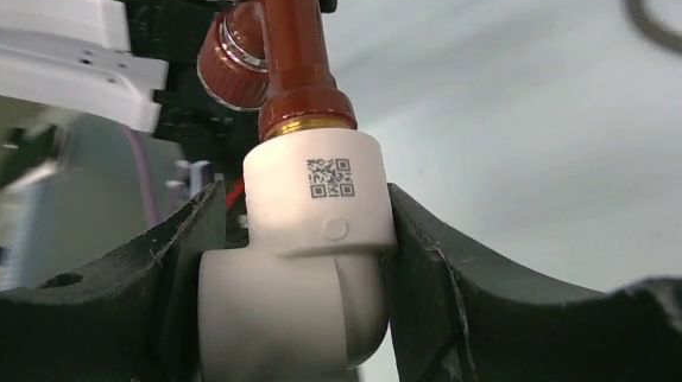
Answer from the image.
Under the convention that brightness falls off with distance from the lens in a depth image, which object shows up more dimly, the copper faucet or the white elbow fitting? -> The copper faucet.
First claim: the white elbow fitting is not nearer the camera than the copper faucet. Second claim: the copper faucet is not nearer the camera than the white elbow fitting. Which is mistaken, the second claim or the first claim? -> The first claim.
